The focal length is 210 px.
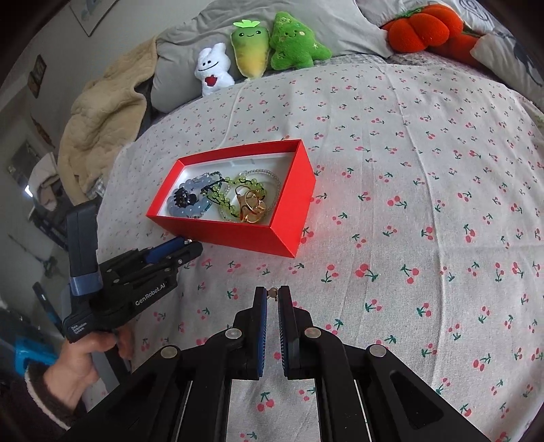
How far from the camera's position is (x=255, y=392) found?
130 millimetres

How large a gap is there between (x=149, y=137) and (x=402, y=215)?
62.2cm

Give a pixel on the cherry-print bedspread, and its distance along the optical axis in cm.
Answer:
(425, 170), 16.9 cm

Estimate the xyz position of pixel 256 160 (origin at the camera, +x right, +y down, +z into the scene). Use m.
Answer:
(-0.018, -0.081, 0.205)

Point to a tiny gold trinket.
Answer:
(272, 293)

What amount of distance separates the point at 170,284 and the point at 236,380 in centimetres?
9.8

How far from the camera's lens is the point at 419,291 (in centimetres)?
12.4

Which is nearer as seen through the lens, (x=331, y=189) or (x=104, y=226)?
(x=331, y=189)

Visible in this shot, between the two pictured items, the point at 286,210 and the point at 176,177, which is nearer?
the point at 286,210

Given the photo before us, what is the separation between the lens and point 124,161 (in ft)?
1.830

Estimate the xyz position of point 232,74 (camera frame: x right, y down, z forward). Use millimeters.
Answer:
(-124, -498, 481)

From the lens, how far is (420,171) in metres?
0.171

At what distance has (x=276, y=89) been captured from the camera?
0.317 metres

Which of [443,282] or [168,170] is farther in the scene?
[168,170]

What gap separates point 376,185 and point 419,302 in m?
0.117

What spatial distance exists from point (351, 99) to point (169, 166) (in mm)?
352

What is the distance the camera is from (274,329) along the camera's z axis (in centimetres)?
15.3

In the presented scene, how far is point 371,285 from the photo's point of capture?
142 mm

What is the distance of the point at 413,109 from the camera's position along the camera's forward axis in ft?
0.696
